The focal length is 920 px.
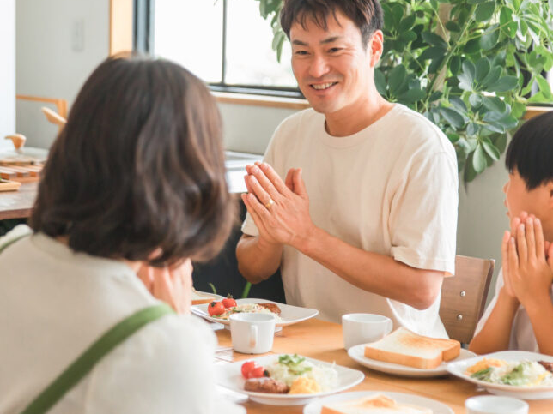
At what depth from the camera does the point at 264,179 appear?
1913 millimetres

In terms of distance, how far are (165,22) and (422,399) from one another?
158 inches

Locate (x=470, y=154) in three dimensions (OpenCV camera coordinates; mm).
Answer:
(684, -185, 3283)

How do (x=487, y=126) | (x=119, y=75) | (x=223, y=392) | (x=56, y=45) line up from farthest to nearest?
(x=56, y=45), (x=487, y=126), (x=223, y=392), (x=119, y=75)

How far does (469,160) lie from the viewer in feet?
10.9

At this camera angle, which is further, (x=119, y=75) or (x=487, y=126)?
(x=487, y=126)

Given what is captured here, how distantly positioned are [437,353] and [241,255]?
85 centimetres

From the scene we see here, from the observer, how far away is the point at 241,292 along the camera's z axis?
121 inches

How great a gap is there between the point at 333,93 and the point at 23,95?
375 cm

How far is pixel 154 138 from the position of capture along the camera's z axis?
900 millimetres

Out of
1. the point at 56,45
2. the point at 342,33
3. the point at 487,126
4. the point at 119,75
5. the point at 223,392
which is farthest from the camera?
the point at 56,45

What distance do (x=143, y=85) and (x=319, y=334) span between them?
3.20 ft

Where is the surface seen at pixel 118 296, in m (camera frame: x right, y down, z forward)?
(-0.15, 0.09, 0.88)

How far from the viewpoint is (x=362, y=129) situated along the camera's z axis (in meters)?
2.18

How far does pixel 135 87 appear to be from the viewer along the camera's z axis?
0.90 m

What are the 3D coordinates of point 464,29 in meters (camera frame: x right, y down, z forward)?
(0.62, -0.59, 3.09)

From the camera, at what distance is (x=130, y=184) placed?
89cm

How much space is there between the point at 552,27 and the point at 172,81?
8.36 ft

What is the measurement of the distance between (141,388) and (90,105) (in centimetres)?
29

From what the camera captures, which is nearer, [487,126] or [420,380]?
[420,380]

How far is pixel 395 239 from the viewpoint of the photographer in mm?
2050

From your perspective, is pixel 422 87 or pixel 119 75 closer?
pixel 119 75

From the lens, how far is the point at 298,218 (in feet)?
6.37
